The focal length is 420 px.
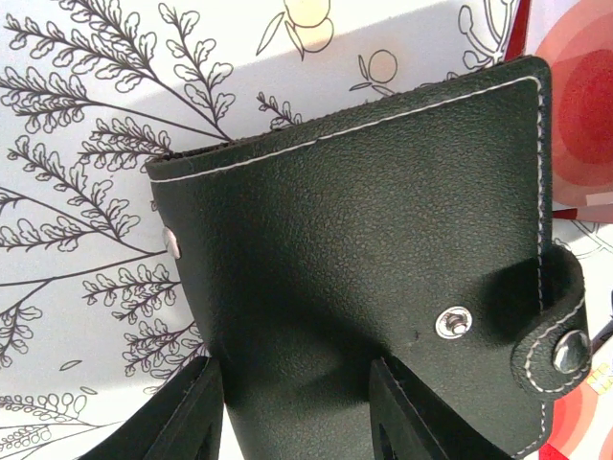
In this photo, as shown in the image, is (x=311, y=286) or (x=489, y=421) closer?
(x=311, y=286)

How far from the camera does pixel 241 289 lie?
0.260 feet

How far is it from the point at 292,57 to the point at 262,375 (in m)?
0.066

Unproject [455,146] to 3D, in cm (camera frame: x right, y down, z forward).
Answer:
(2.7, -1.5, 7.7)

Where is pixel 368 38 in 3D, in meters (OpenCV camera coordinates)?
(0.013, -0.040, 0.086)

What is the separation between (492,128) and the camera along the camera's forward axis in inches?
3.07

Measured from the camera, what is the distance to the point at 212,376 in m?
0.082

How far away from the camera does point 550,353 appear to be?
8.6 cm

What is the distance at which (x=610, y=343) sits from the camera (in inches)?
5.30

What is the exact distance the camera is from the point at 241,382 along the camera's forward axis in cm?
8.8

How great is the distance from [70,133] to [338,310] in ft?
0.205

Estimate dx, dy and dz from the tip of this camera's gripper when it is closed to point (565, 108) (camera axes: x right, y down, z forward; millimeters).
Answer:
(66, -64, 8)

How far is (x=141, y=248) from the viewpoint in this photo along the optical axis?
0.087 m

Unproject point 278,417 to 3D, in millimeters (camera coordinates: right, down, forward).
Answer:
(-6, 42, 92)

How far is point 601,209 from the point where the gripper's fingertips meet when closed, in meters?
0.095

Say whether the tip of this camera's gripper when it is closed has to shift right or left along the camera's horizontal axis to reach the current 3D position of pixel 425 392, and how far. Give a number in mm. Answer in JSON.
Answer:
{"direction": "right", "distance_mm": 23}

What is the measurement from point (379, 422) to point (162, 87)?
80mm

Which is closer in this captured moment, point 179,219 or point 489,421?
point 179,219

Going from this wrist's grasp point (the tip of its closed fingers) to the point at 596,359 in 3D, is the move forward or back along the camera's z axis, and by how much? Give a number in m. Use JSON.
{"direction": "forward", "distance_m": 0.039}

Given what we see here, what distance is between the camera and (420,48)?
0.090 metres

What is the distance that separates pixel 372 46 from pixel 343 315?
0.185 feet

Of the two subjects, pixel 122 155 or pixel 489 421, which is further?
pixel 489 421

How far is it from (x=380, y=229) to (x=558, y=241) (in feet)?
0.221

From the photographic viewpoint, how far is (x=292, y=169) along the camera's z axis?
0.073 m

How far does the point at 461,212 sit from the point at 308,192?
0.102ft
